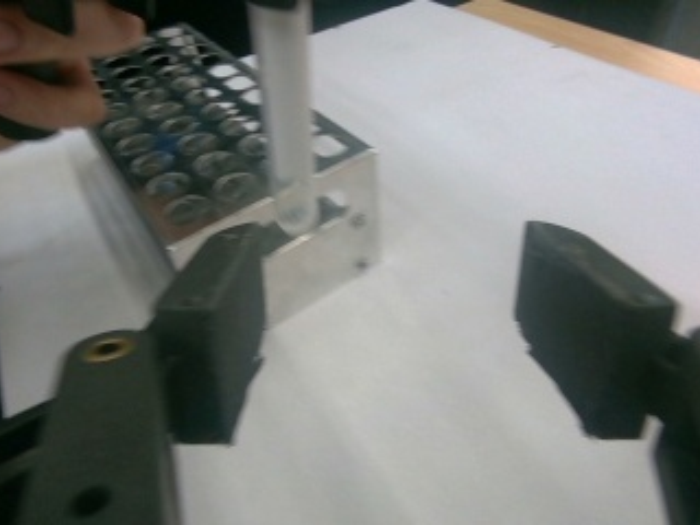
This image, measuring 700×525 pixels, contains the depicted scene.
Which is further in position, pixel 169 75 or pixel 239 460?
pixel 169 75

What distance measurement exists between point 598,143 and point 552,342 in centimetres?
29.0

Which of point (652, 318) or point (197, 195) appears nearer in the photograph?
point (652, 318)

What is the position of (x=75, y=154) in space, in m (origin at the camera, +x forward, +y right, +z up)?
(0.384, -0.221, 0.087)

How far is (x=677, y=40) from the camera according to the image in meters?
1.39

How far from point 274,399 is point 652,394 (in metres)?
0.17

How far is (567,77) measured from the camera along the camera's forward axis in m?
0.40

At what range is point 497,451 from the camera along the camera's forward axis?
0.618ft

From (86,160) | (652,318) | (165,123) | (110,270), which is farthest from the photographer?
(86,160)

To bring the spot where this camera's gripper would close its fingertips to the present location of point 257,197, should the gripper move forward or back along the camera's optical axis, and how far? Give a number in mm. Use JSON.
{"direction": "forward", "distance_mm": 89}

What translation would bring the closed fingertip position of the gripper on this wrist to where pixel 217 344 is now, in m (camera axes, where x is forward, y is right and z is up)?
(-0.036, -0.032, -0.005)

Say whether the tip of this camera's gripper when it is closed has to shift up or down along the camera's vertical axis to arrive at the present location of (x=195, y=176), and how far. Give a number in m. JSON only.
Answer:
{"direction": "up", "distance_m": 0.048}

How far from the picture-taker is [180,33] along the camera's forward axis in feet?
1.14

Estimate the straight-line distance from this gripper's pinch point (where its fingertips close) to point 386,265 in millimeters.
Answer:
154

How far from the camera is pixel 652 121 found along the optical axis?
1.119 ft

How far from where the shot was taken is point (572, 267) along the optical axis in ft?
0.27

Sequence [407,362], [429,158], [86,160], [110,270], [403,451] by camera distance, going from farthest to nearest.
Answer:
[86,160]
[429,158]
[110,270]
[407,362]
[403,451]

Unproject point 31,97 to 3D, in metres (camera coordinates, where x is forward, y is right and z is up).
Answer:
(0.169, -0.113, 0.058)

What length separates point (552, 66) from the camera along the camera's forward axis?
0.41 metres

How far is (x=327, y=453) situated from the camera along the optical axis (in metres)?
0.20

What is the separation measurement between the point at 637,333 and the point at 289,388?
0.17m

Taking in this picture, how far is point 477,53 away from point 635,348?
1.424ft

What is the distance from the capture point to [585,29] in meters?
0.51

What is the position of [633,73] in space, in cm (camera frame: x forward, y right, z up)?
(39.4, 23.9, 16.0)

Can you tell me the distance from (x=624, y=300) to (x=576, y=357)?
1.6 centimetres

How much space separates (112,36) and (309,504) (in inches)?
7.38

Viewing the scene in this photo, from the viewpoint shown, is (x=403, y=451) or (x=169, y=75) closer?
(x=403, y=451)
